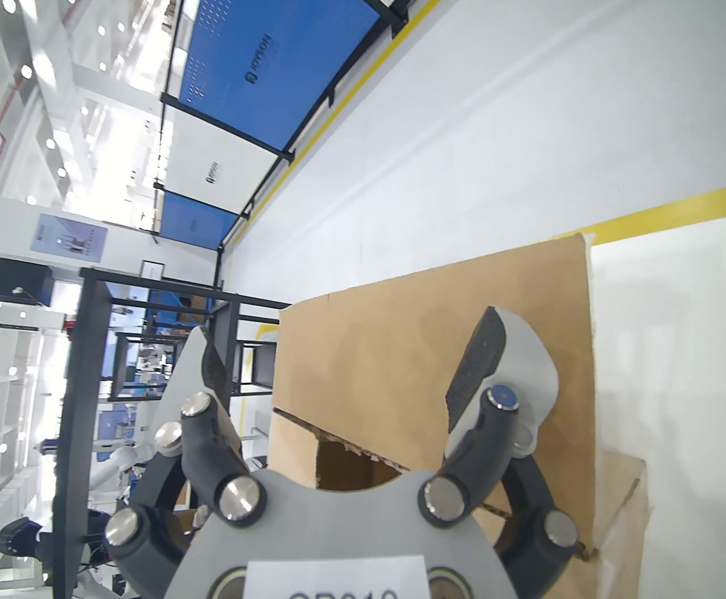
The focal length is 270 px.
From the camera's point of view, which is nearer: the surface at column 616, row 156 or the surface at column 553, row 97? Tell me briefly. I'd say the surface at column 616, row 156.
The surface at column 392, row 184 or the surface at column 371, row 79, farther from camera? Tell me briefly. I'd go with the surface at column 371, row 79.
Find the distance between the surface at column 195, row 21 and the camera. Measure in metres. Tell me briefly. I'd estimate 1.59 metres.
